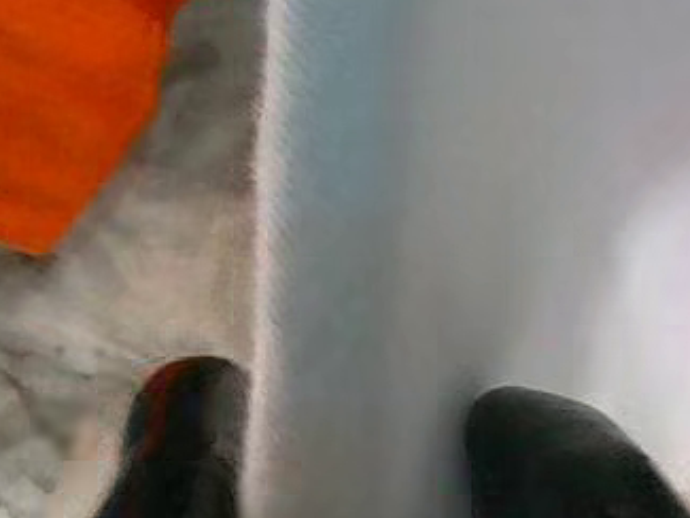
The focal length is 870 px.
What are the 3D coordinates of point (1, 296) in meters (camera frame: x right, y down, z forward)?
(-0.432, 0.047, 1.047)

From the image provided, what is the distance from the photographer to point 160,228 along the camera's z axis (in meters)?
0.961

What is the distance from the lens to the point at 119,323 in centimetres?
95.1

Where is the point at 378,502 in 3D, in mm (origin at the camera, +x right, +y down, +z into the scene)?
(3, 21, 72)

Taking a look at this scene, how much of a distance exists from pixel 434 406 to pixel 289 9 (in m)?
0.038

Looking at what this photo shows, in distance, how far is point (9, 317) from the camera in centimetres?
103.0

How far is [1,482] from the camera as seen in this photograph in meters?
0.968

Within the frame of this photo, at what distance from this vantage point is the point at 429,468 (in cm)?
7.7

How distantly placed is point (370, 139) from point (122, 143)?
2.903 feet

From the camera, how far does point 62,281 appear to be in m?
1.005

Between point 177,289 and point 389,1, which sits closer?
point 389,1

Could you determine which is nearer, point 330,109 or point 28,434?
point 330,109

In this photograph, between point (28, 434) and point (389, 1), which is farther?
point (28, 434)

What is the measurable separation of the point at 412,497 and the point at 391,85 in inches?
1.40

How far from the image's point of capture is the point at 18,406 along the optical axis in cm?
98.7

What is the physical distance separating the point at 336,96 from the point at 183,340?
86.0 cm

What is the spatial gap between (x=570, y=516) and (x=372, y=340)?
2.2cm

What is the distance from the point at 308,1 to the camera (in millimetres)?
69

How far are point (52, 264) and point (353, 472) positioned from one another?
1015 millimetres

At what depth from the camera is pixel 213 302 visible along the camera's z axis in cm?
90.2

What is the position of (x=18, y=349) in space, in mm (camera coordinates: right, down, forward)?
(-398, 109, 1010)
